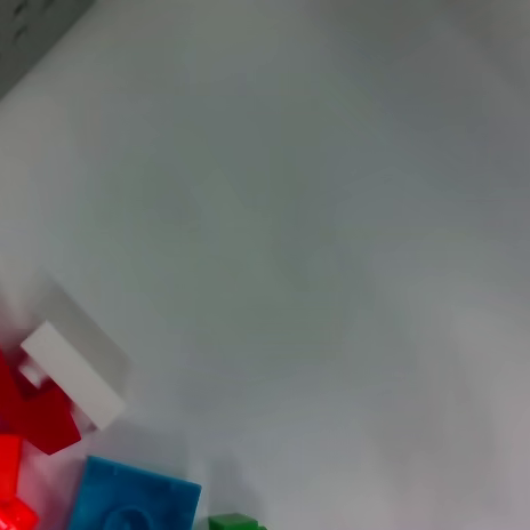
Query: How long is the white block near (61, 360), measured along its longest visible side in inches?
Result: It's 1.2in long.
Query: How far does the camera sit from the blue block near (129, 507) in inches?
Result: I'd estimate 7.2in.
